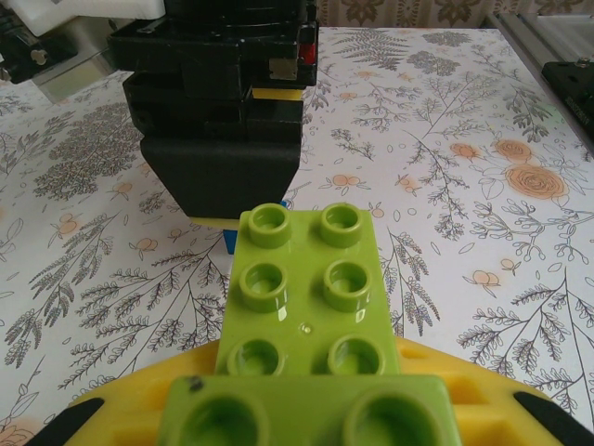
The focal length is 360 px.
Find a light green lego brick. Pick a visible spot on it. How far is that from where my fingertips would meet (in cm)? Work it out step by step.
Where the fingertips would meet: at (307, 356), depth ≈ 9.4 cm
Light green lego brick: at (308, 311), depth ≈ 6.8 cm
Forward = object depth - fingertip depth = 6.8 - 9.4 = -2.6 cm
Right of the fingertips ≈ 0.0 cm
Down from the fingertips ≈ -1.8 cm
Total distance = √(forward² + right² + down²) = √((-2.6)² + 0.0² + (-1.8)²) = 3.2 cm
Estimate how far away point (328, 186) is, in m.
0.263
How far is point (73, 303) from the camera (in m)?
0.198
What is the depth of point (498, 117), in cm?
32.3
